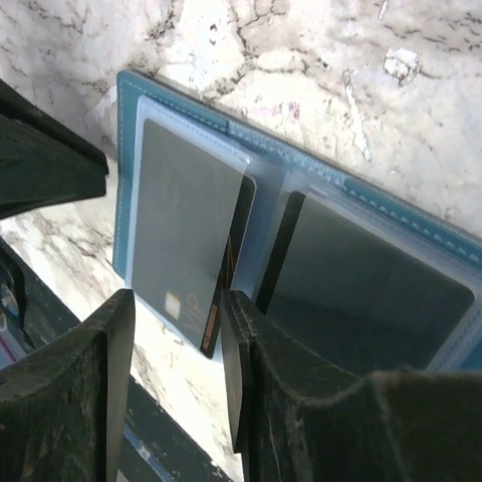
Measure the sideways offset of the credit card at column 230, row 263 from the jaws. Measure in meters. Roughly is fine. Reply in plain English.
Measured left/right from the fingertips, the credit card at column 230, row 263 sits 0.02 meters right.
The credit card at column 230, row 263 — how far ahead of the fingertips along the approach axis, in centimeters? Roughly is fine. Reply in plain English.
Looking down the gripper's axis, the fingertips are behind the credit card at column 230, row 263 by 1 centimeter.
